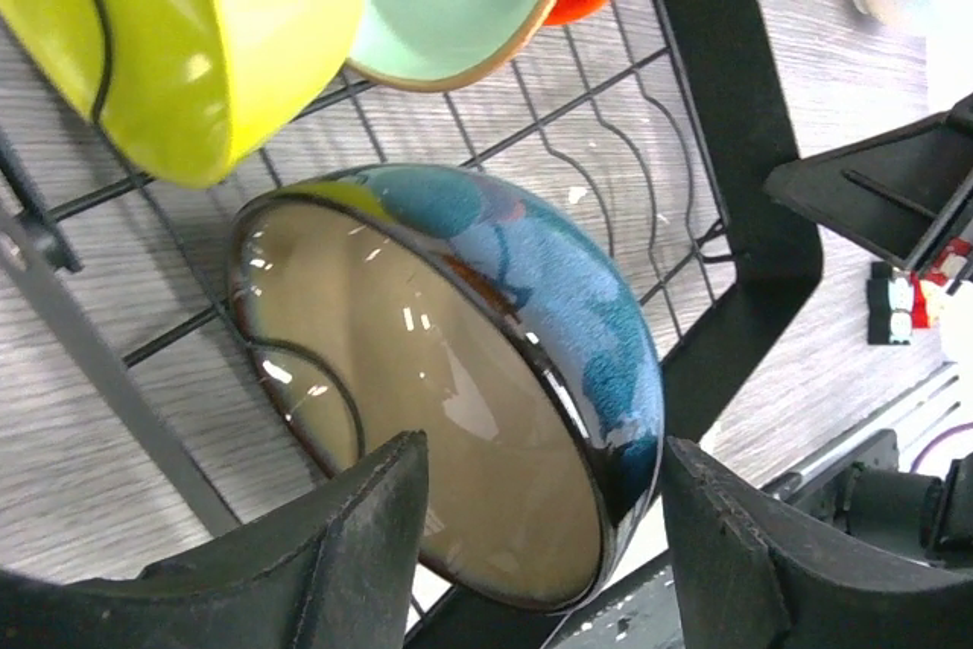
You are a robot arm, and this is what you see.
How far forward, along the gripper's axis, is the dish rack at (631, 120) from the tips of the jaws?

23 cm

Which side of the fingers is the dish rack at (631, 120) on, and how far over?

right: 4 cm

